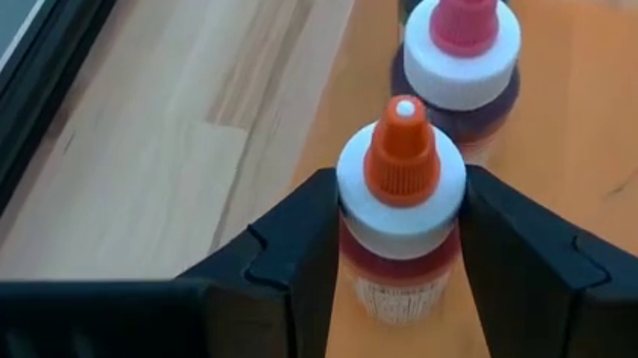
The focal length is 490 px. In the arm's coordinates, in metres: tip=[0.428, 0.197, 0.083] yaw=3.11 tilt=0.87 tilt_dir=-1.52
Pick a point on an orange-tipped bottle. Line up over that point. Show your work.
Orange-tipped bottle: at (399, 201)
Going straight down, the gripper lands at: (403, 192)
Error right in the picture ~ -0.001 m
Error up in the picture ~ -0.008 m
Picture right, in the arm's axes = (cos(yaw), sin(yaw)) = (cos(3.11), sin(3.11)) = (-1.000, 0.032)
Picture up, in the arm's axes = (-sin(yaw), cos(yaw)) = (-0.032, -1.000)
Move = error right * picture right + error up * picture up = -0.001 * (-1.000, 0.032) + (-0.008) * (-0.032, -1.000) = (0.001, 0.008) m
Goal = tip + move = (0.428, 0.197) + (0.001, 0.008) = (0.429, 0.205) m
Distance to move = sqrt(0.001**2 + 0.008**2) = 0.008 m
Already lined up (within 0.02 m)? 0.008 < 0.02, so yes
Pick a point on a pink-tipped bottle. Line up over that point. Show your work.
Pink-tipped bottle: at (461, 44)
Going straight down, the gripper lands at: (403, 192)
Error right in the picture ~ 0.015 m
Error up in the picture ~ 0.032 m
Picture right, in the arm's axes = (cos(yaw), sin(yaw)) = (cos(3.11), sin(3.11)) = (-1.000, 0.032)
Picture up, in the arm's axes = (-sin(yaw), cos(yaw)) = (-0.032, -1.000)
Move = error right * picture right + error up * picture up = 0.015 * (-1.000, 0.032) + 0.032 * (-0.032, -1.000) = (-0.016, -0.032) m
Goal = tip + move = (0.428, 0.197) + (-0.016, -0.032) = (0.412, 0.165) m
Distance to move = sqrt((-0.016)**2 + (-0.032)**2) = 0.036 m
Already lined up (within 0.02 m)? 0.036 >= 0.02, so no
